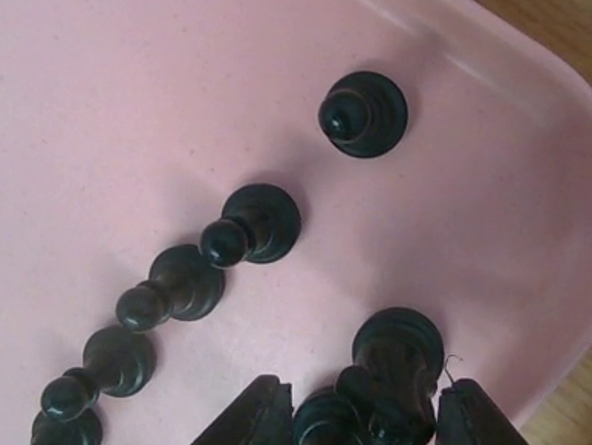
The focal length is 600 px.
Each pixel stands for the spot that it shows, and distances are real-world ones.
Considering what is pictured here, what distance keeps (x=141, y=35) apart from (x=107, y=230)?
4.1 centimetres

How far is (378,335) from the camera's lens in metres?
0.114

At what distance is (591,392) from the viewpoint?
4.34 inches

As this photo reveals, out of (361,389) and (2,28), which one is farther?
(2,28)

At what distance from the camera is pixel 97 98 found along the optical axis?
0.127 metres

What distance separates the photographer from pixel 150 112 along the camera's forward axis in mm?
124

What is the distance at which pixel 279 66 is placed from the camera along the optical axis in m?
0.114

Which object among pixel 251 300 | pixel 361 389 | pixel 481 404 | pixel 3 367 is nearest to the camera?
pixel 481 404

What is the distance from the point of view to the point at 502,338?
111 mm

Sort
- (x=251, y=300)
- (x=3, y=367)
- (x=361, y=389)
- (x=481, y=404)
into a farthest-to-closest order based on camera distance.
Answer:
(x=3, y=367), (x=251, y=300), (x=361, y=389), (x=481, y=404)

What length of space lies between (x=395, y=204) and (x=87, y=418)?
8.6cm

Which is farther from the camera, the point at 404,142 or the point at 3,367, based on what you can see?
the point at 3,367

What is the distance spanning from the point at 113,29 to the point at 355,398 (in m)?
0.086

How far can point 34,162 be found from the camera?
13.5 centimetres

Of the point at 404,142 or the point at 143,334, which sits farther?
the point at 143,334

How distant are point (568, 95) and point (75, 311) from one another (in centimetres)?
11.1

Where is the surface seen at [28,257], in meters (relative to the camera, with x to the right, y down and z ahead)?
(-0.059, 0.008, 0.141)

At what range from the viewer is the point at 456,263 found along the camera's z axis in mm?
111

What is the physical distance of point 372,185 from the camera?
113mm

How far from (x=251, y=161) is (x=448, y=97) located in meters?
0.040

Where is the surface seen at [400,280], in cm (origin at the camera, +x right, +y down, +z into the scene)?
(2.0, 1.1, 11.5)

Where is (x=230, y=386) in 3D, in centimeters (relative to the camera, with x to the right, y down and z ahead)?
(-1.4, 3.5, 13.1)

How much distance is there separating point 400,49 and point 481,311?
51mm
